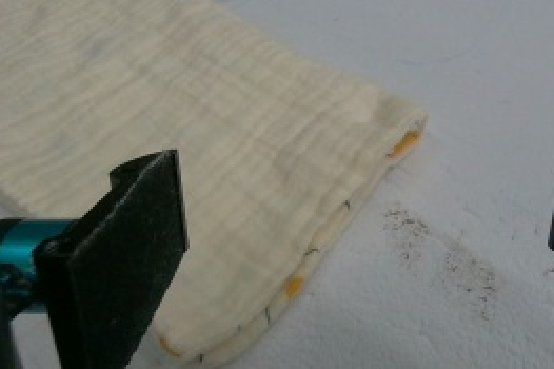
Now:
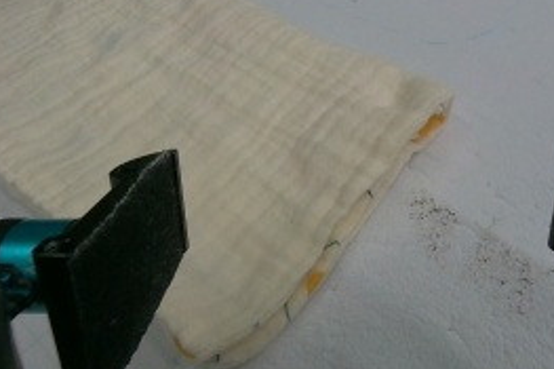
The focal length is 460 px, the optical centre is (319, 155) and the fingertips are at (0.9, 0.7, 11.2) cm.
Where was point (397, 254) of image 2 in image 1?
[372, 262]
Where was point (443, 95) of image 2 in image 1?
[418, 114]
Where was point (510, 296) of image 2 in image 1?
[476, 302]
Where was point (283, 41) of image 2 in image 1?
[267, 55]
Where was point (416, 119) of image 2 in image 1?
[392, 135]
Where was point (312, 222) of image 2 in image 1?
[293, 230]
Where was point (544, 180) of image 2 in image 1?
[509, 196]
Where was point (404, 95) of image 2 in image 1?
[381, 112]
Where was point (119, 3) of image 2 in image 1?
[104, 10]
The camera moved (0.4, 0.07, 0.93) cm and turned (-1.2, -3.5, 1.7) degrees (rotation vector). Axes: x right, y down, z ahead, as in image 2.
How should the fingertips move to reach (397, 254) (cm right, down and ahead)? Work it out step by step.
Match in image 1: (372, 262)
Lens distortion: small
Corrected for the turn = (372, 262) rotated by (1.2, 3.5, -1.7) degrees = (403, 251)
Parallax in x = 403 - 397 = 6 px, too small to triangulate
Depth ~ 15.8 cm
Right of the camera = (x - centre x) * depth / focal length = (397 - 319) * 15.8 / 460 = 2.7 cm
Down from the camera = (y - centre y) * depth / focal length = (254 - 155) * 15.8 / 460 = 3.4 cm
Offset = (right, down, depth) - fingertips = (2.7, 3.4, 15.8) - (0.9, 0.7, 11.2) = (1.8, 2.7, 4.6) cm
Would the fingertips close on that exact spot? no
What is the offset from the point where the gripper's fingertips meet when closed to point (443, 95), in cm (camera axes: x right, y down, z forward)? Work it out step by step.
Match in image 1: (418, 114)
Lens distortion: small
Corrected for the turn = (418, 114) rotated by (1.2, 3.5, -1.7) degrees = (447, 100)
Parallax in y = 100 - 95 = 5 px, too small to triangulate
Depth ~ 19.1 cm
Right of the camera = (x - centre x) * depth / focal length = (443 - 319) * 19.1 / 460 = 5.1 cm
Down from the camera = (y - centre y) * depth / focal length = (95 - 155) * 19.1 / 460 = -2.5 cm
Offset = (right, down, depth) - fingertips = (5.1, -2.5, 19.1) - (0.9, 0.7, 11.2) = (4.2, -3.2, 7.9) cm
Would the fingertips close on that exact spot? no
